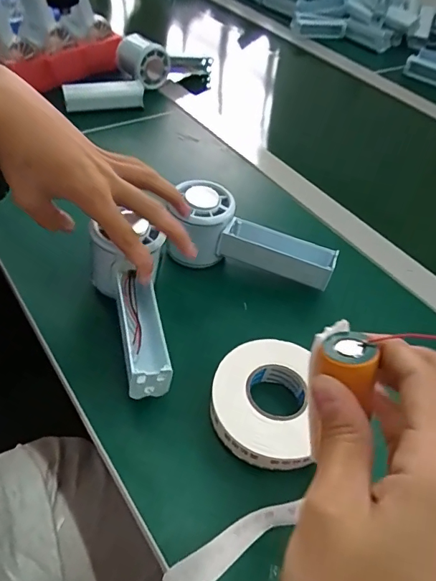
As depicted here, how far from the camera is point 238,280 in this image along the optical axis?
16.01 inches

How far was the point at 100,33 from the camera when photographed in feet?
2.08

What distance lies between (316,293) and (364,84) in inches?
21.94

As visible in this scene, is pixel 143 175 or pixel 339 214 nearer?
pixel 143 175

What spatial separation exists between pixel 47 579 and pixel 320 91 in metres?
0.91

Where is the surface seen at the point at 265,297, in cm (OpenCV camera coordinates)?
(4.2, 0.6, 39.7)

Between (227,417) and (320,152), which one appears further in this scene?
(320,152)

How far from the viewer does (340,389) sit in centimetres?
16.8

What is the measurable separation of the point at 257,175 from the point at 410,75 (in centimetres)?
46.1

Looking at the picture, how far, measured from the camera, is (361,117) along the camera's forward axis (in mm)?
887

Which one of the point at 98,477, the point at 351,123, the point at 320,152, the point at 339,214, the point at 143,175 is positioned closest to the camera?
the point at 143,175

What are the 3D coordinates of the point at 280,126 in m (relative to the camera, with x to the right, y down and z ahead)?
(0.158, -0.419, 1.145)

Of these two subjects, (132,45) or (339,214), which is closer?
(339,214)

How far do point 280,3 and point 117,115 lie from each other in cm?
57.4

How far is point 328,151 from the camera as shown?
1.11 metres

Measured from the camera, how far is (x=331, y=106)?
36.93 inches

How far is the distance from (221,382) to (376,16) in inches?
35.82

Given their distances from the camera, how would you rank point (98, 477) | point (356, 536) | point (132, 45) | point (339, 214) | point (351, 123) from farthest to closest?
point (351, 123) > point (132, 45) > point (339, 214) > point (98, 477) > point (356, 536)

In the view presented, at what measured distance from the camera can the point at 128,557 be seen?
423mm

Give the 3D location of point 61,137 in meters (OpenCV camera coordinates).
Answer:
(-0.101, -0.099, 0.290)

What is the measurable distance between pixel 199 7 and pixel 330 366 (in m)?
1.03

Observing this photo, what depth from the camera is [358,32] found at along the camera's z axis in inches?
34.50

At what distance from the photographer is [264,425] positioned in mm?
288
